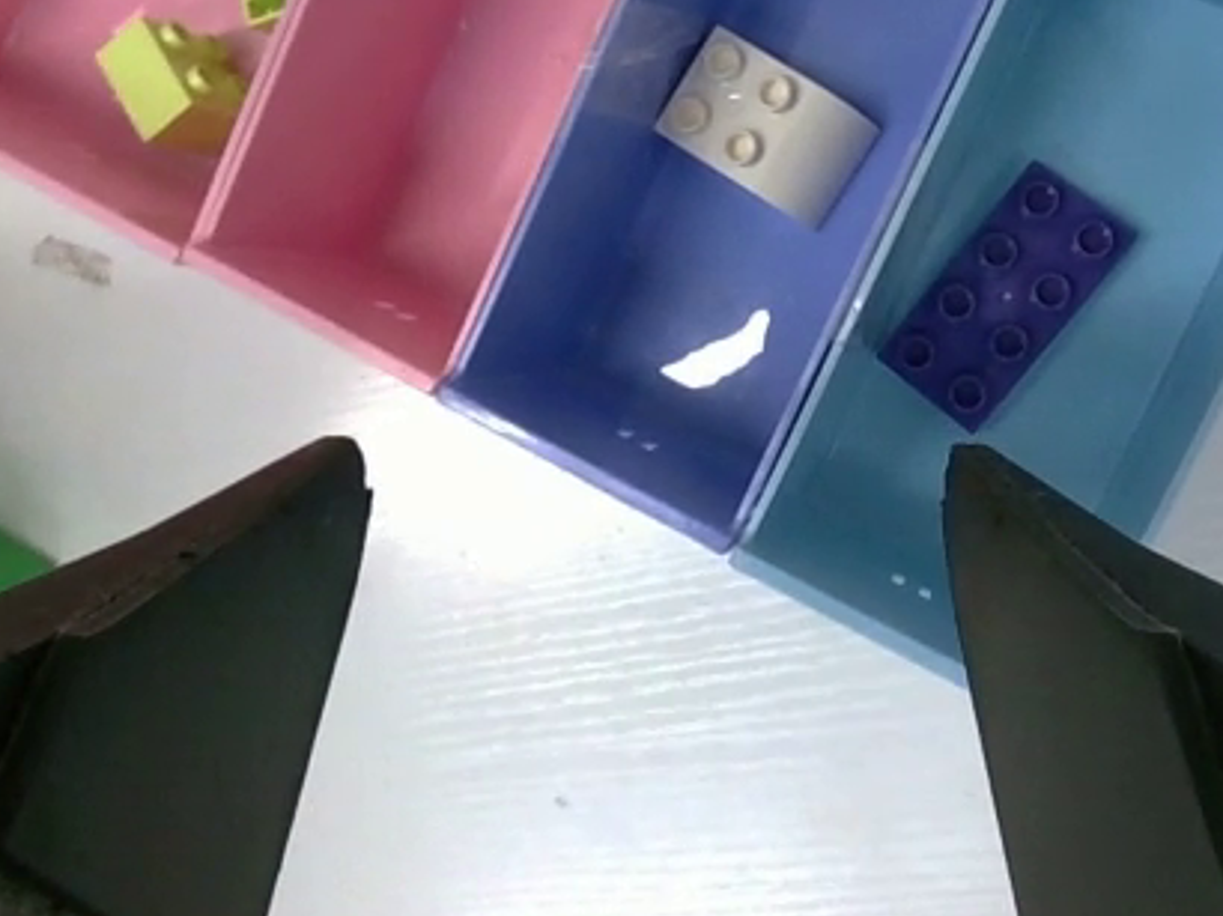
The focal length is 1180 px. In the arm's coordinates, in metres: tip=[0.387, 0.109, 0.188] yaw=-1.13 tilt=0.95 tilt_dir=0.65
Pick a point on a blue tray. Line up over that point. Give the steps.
Blue tray: pixel (1194, 31)
Where the gripper would land: (802, 434)
Offset right in the image ~ 0.087 m
Offset up in the image ~ 0.100 m
Image right, in the arm's axes = (cos(yaw), sin(yaw)) = (cos(-1.13), sin(-1.13)) = (0.427, -0.904)
Image up, in the arm's axes = (-sin(yaw), cos(yaw)) = (0.904, 0.427)
Move = offset right * image right + offset up * image up = 0.087 * (0.427, -0.904) + 0.100 * (0.904, 0.427) = (0.128, -0.036) m
New position = tip + move = (0.387, 0.109) + (0.128, -0.036) = (0.515, 0.073) m
Distance to move = sqrt(0.128**2 + (-0.036)**2) = 0.133 m
Lined up to begin with (within 0.02 m)? 0.133 >= 0.02, so no
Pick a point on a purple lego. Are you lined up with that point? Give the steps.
Purple lego: pixel (1048, 240)
Where the gripper would land: (802, 434)
Offset right in the image ~ 0.051 m
Offset up in the image ~ 0.047 m
Image right, in the arm's axes = (cos(yaw), sin(yaw)) = (cos(-1.13), sin(-1.13)) = (0.427, -0.904)
Image up, in the arm's axes = (-sin(yaw), cos(yaw)) = (0.904, 0.427)
Move = offset right * image right + offset up * image up = 0.051 * (0.427, -0.904) + 0.047 * (0.904, 0.427) = (0.064, -0.026) m
New position = tip + move = (0.387, 0.109) + (0.064, -0.026) = (0.451, 0.083) m
Distance to move = sqrt(0.064**2 + (-0.026)**2) = 0.069 m
Lined up (within 0.02 m)? 0.069 >= 0.02, so no
